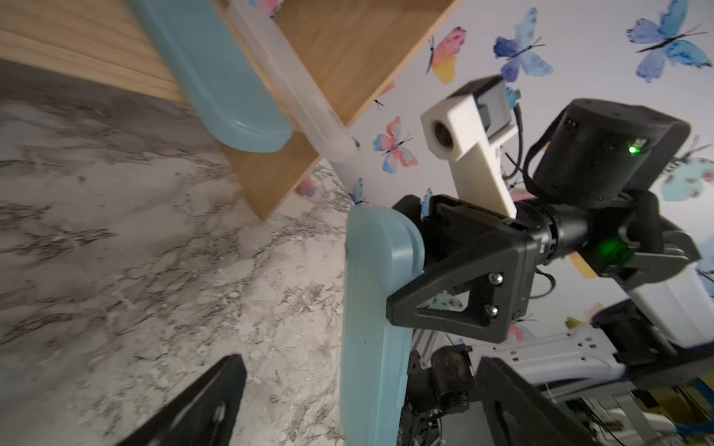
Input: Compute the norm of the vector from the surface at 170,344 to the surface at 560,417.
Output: Roughly 343mm in a straight line.
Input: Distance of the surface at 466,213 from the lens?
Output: Around 160mm.
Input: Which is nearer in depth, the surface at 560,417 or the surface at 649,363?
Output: The closer one is the surface at 560,417.
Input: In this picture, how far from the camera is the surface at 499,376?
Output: About 81mm.
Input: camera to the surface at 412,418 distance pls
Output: 432mm.
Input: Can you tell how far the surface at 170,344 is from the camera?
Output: I'd say 275mm.
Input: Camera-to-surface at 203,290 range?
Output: Maybe 330mm.
